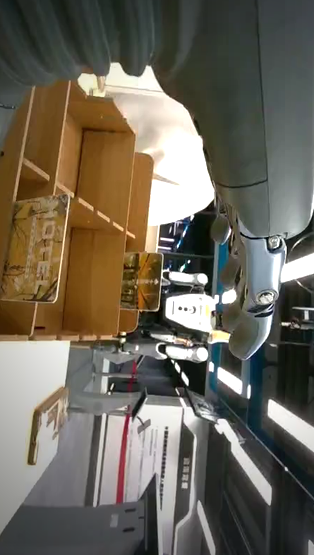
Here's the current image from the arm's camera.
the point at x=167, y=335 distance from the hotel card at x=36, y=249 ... 242 cm
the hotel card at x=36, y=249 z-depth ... 15 cm
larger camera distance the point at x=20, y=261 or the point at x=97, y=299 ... the point at x=97, y=299
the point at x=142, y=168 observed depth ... 32 cm
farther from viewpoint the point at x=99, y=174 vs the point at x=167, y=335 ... the point at x=167, y=335
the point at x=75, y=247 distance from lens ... 28 cm
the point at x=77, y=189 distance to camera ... 29 cm
